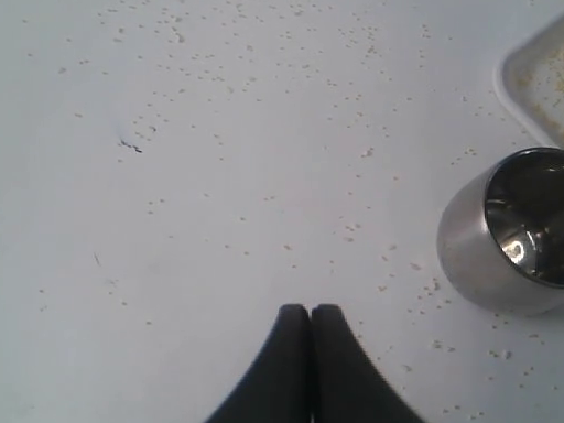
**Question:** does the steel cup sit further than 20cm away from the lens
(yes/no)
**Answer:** Yes

